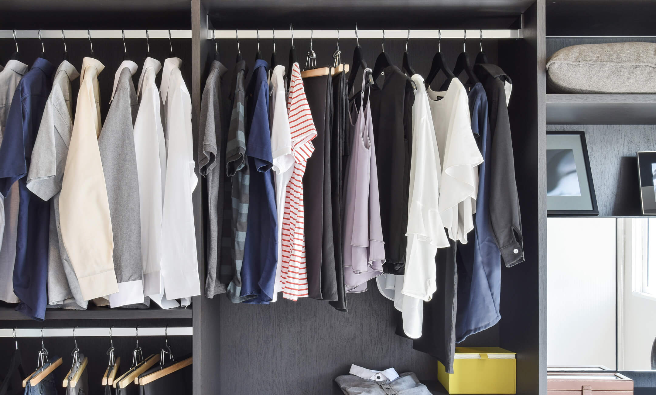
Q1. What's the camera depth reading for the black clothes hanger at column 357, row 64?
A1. 1.62 m

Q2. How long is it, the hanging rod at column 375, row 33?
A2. 0.97 m

